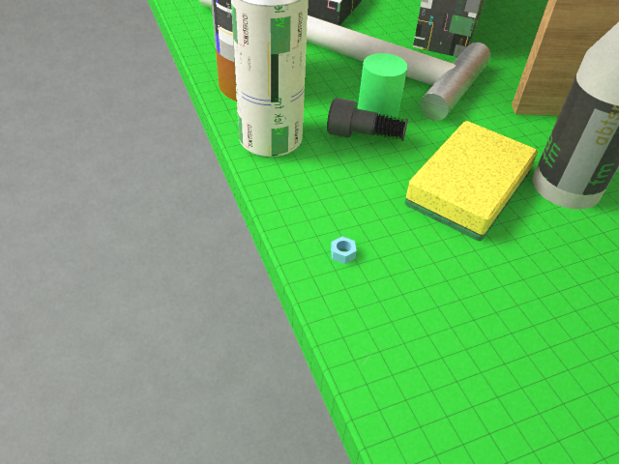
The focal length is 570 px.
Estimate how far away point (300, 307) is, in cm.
36.6
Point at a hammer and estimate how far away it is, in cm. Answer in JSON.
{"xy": [418, 63], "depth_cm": 53.9}
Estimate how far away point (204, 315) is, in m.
1.232
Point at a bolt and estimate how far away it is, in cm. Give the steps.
Position in the image: (362, 121)
Opposite edges: (328, 114), (406, 130)
Size in the image = √((406 - 328)² + (130 - 114)²) = 80 px
Real size ≈ 6.5 cm
Depth = focal length × real size / size in the image = 570 × 6.5 / 80 = 46.3 cm
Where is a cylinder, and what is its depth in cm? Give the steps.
Position in the image: (382, 84)
Opposite edges: (376, 112), (387, 53)
Size in the image = √((387 - 376)² + (112 - 53)²) = 60 px
Real size ≈ 5.1 cm
Depth = focal length × real size / size in the image = 570 × 5.1 / 60 = 48.5 cm
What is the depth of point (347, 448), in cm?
32.7
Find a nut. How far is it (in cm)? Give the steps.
Position in the image: (341, 254)
Opposite edges: (331, 250), (355, 250)
Size in the image = 355 - 331 = 24 px
Real size ≈ 1.7 cm
Depth = focal length × real size / size in the image = 570 × 1.7 / 24 = 40.4 cm
